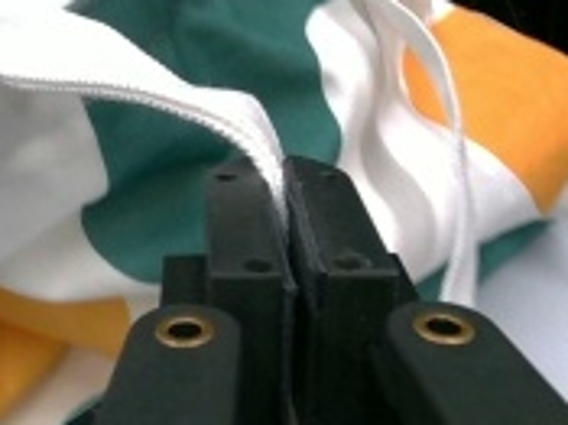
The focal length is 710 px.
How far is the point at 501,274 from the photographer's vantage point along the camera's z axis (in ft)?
1.294

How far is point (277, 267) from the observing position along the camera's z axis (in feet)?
0.264

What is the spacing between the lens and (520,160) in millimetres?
324

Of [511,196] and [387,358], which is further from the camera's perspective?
[511,196]

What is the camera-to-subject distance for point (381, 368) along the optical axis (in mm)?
73

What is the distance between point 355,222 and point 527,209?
0.864ft

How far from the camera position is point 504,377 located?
0.065m

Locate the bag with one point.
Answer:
(17, 102)

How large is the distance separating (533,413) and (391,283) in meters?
0.021

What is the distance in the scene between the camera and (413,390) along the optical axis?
65mm

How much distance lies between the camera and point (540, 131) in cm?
33.1

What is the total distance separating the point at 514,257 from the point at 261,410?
34.7 cm

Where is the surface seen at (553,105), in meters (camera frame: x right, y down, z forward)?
(0.124, -0.050, 0.339)

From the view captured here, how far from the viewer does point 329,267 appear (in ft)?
0.256

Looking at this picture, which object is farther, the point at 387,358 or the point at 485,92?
the point at 485,92

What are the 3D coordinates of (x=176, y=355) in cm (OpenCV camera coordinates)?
(-1.0, 1.3, 6.6)

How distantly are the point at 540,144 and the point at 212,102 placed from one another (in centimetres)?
25.3
